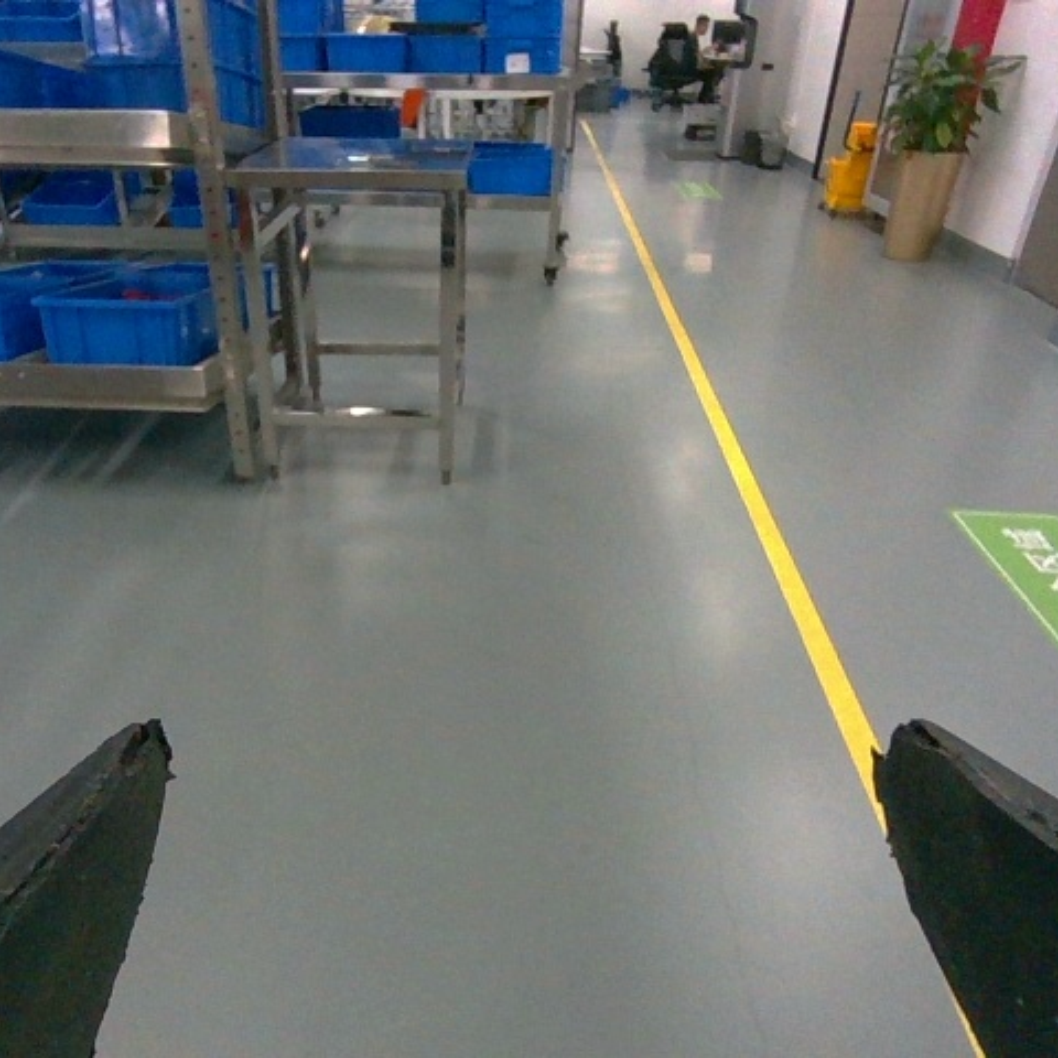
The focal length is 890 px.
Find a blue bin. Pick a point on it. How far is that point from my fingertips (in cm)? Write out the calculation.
Where the fingertips would meet: at (513, 749), depth ≈ 10.1 cm
Blue bin: at (148, 318), depth ≈ 204.5 cm
Ahead = object depth − fingertip depth = 204.5 − 10.1 = 194.4 cm
Right of the fingertips ≈ -67.3 cm
Down from the fingertips ≈ -56.0 cm
Straight-line distance = √(ahead² + right² + down²) = √(194.4² + (-67.3)² + (-56.0)²) = 213.2 cm
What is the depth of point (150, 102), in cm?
222.9
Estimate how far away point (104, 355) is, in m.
2.096
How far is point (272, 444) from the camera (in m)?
2.358
